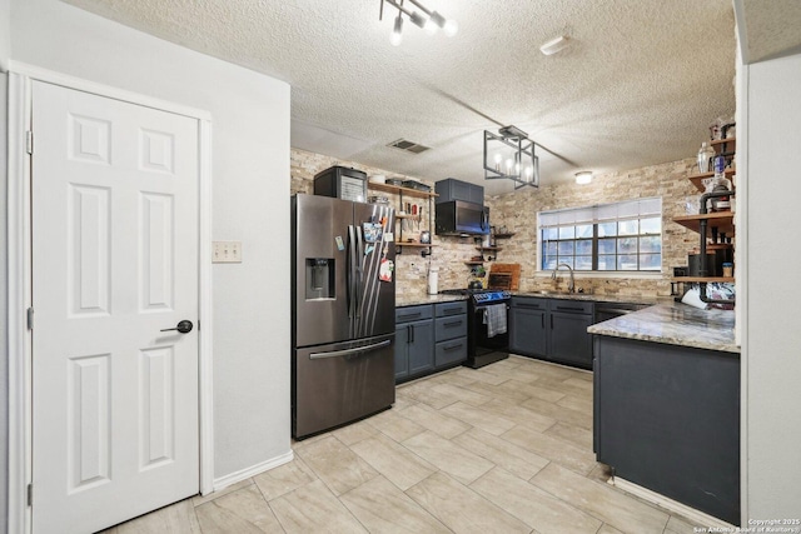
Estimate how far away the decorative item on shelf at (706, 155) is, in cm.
238.7
